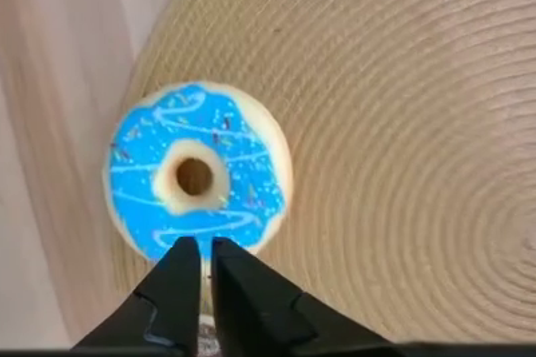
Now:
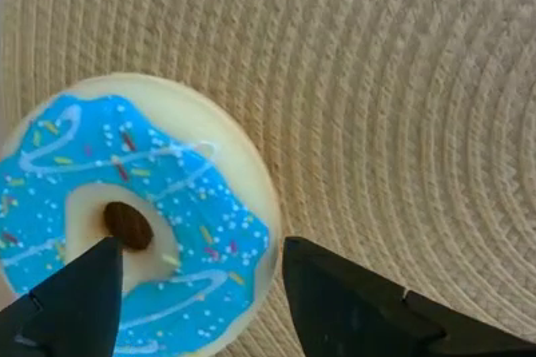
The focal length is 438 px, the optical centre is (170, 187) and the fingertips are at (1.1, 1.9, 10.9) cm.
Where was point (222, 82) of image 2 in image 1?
[281, 113]
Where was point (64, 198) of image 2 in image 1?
[172, 142]
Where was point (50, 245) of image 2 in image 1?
[149, 167]
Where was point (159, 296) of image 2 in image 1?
[206, 218]
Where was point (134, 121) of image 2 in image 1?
[235, 113]
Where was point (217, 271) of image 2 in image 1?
[249, 213]
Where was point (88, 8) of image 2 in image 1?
[217, 41]
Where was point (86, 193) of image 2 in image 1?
[186, 144]
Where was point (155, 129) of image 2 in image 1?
[245, 122]
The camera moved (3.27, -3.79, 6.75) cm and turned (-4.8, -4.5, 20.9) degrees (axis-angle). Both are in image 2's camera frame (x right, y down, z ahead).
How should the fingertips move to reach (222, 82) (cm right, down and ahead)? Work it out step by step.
Match in image 1: (281, 113)
Lens distortion: small
With the camera's turn undone = (281, 113) rotated by (4.8, 4.5, -20.9) degrees = (278, 31)
Parallax in x = 278 - 222 = 56 px
Pixels from centre = 278 - 170 = 108 px
Depth = (focal length * move right - pixels from centre * move ahead) / parallax = (438 * 3.27 - 108 * 6.75) / 56 = (1432.26 - 729) / 56 = 703.26 / 56 = 12.6 cm
Right of the camera = (x - centre x) * depth / focal length = (222 - 170) * 12.6 / 438 = 1.5 cm
Down from the camera = (y - centre y) * depth / focal length = (82 - 187) * 12.6 / 438 = -3.0 cm
From the fingertips = (right, down, depth) - fingertips = (1.5, -3.0, 12.6) - (1.1, 1.9, 10.9) = (0.4, -4.9, 1.7) cm
Would the fingertips close on that exact spot? no
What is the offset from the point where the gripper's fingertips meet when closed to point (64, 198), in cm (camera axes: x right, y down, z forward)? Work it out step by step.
Match in image 1: (172, 142)
Lens distortion: small
With the camera's turn undone = (172, 142) rotated by (4.8, 4.5, -20.9) degrees = (183, 101)
Parallax in x = 183 - 64 = 119 px
Pixels from centre = 183 - 170 = 13 px
Depth = (focal length * move right - pixels from centre * move ahead) / parallax = (438 * 3.27 - 13 * 6.75) / 119 = (1432.26 - 87.75) / 119 = 1344.51 / 119 = 11.3 cm
Right of the camera = (x - centre x) * depth / focal length = (64 - 170) * 11.3 / 438 = -2.7 cm
Down from the camera = (y - centre y) * depth / focal length = (198 - 187) * 11.3 / 438 = 0.3 cm
From the fingertips = (right, down, depth) - fingertips = (-2.7, 0.3, 11.3) - (1.1, 1.9, 10.9) = (-3.8, -1.6, 0.4) cm
Would the fingertips close on that exact spot? maybe
